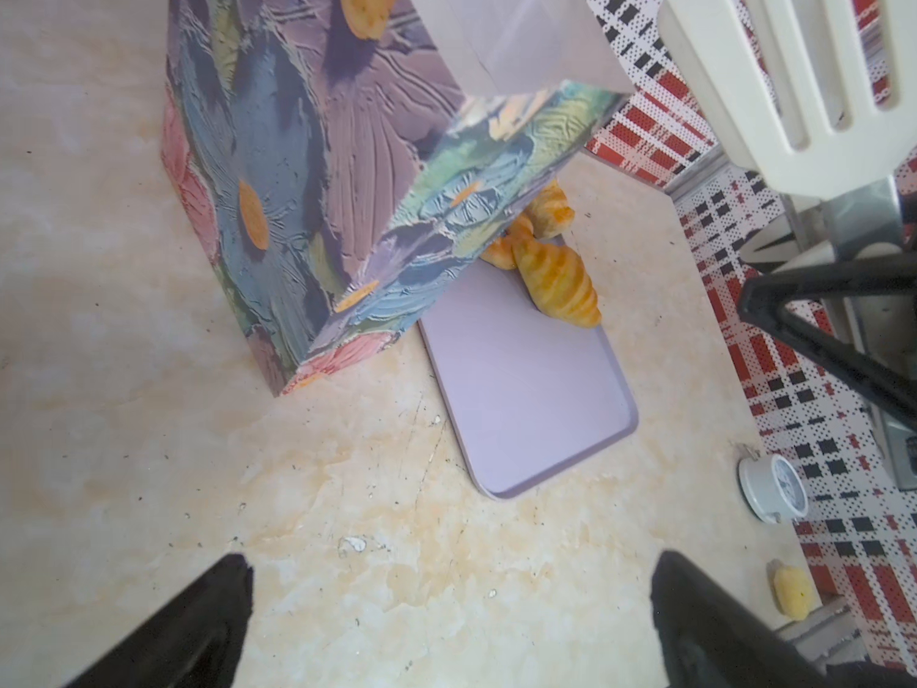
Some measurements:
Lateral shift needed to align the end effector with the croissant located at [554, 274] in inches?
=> 4.8 inches to the right
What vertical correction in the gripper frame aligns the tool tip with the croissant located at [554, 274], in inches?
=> 2.2 inches down
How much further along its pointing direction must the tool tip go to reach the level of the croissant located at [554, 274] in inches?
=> about 15.0 inches
